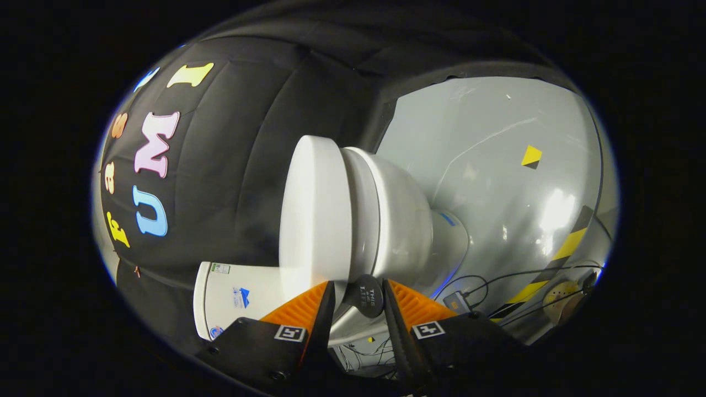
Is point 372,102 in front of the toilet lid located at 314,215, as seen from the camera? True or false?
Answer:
false
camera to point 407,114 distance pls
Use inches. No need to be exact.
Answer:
Point 407,114 sits about 26in away.
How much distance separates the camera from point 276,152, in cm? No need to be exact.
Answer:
Depth: 69cm.
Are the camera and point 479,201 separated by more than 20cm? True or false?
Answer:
true
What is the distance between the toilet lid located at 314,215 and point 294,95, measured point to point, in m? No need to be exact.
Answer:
They're about 0.75m apart.
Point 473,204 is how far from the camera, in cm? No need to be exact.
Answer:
The depth is 39cm.
